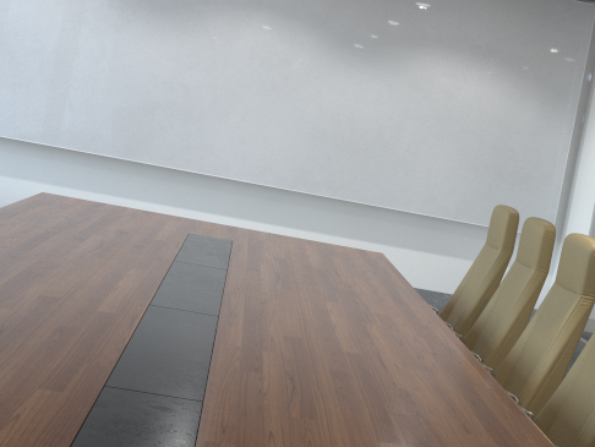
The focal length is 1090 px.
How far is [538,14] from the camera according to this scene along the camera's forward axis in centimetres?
1086

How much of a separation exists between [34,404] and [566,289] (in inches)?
118

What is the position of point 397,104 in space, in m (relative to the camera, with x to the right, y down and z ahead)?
(1.01, -1.20, 10.90)

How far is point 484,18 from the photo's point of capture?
10851mm

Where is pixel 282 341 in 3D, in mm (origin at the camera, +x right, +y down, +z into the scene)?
(-51, 418, 3939)

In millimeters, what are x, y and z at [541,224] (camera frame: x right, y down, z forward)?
(1291, 9, 5671)

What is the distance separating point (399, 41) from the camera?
427 inches

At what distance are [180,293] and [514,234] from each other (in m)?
2.60

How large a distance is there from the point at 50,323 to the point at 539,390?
2258mm

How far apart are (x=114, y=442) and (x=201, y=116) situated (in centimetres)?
849

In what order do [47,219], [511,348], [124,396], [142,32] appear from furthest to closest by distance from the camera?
[142,32] > [47,219] > [511,348] > [124,396]

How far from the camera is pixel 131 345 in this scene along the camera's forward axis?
3461mm

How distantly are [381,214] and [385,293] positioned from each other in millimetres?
5678

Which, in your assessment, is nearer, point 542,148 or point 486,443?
point 486,443

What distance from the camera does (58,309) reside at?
150 inches

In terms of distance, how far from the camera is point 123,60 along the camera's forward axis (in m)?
10.8

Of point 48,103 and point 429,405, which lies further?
point 48,103

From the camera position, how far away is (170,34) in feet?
35.3

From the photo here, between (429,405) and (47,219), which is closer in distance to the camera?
(429,405)

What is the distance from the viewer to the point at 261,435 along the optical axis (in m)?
2.76

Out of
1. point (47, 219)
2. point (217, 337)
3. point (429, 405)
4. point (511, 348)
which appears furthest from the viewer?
point (47, 219)

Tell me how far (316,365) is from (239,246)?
9.14 feet

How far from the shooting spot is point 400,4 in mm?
10805
